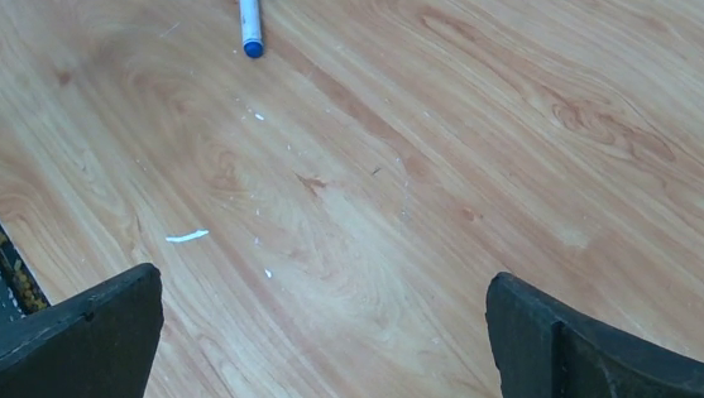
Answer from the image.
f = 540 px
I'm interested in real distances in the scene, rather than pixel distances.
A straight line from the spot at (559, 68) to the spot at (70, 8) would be 440 mm long.
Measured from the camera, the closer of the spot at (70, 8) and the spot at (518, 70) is the spot at (518, 70).
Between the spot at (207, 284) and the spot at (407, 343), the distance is 145 mm.
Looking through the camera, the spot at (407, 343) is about 337 mm away.
